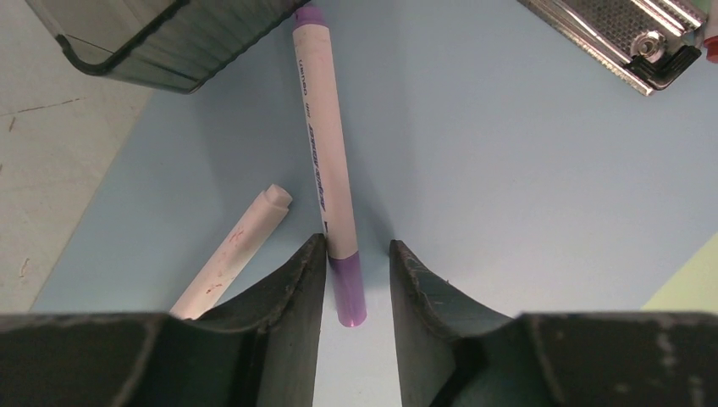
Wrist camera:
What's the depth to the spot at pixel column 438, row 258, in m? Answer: 0.153 m
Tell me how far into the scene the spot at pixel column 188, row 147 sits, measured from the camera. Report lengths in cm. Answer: 14.3 cm
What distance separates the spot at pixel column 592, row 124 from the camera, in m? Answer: 0.140 m
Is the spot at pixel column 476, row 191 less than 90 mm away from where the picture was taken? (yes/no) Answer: no
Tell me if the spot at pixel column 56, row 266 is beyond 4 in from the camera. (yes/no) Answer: yes
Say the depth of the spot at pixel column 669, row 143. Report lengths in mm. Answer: 141 mm
